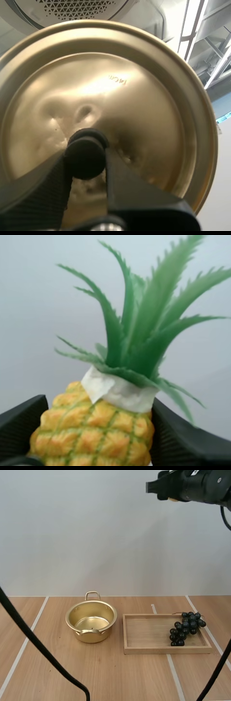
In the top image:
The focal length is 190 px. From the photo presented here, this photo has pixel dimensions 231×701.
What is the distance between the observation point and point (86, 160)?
0.118 metres

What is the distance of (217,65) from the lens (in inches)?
69.71

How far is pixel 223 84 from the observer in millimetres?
2865

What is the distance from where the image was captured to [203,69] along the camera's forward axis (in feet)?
6.134

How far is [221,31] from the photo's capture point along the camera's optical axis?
1709mm

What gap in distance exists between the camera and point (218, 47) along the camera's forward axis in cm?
180.9

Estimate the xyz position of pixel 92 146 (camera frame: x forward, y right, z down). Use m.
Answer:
(0.116, -0.014, 0.019)

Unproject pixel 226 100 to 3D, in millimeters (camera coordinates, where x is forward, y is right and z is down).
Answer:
(2865, 1688, -223)

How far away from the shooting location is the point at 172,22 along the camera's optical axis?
1.105m

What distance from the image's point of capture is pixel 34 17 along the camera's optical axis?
592 mm

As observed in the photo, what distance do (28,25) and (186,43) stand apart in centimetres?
95.9

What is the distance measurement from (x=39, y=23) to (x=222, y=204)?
0.766 metres

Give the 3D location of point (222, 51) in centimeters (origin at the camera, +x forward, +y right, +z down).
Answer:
(176.5, 100.6, -60.0)

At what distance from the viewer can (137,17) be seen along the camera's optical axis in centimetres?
99.4
